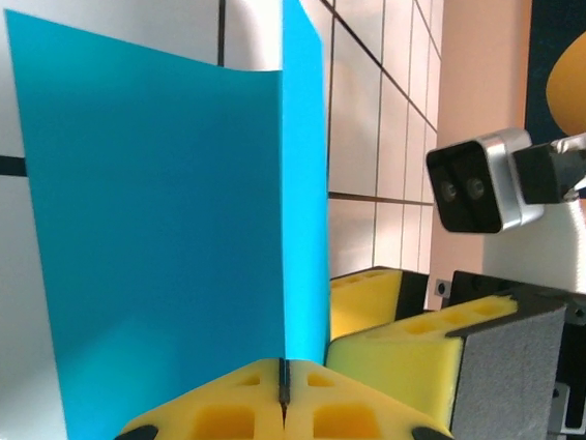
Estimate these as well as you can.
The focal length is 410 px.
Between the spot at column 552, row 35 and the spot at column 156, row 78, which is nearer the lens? spot at column 156, row 78
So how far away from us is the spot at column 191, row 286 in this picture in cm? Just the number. 13.1
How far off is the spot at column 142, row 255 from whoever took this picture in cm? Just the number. 11.3
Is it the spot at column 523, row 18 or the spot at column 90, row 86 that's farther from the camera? spot at column 523, row 18
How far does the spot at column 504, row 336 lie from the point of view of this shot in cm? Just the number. 11.8
